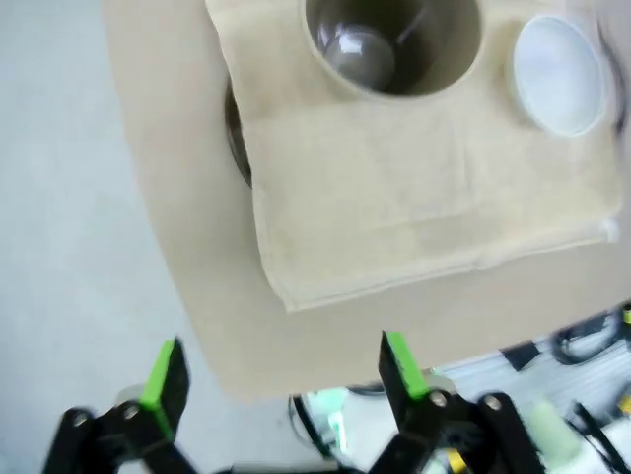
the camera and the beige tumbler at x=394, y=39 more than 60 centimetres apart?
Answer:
no
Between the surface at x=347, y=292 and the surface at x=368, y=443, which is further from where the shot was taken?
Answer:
the surface at x=368, y=443
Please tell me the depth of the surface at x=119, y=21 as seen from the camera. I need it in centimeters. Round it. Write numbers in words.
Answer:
twenty-six centimetres
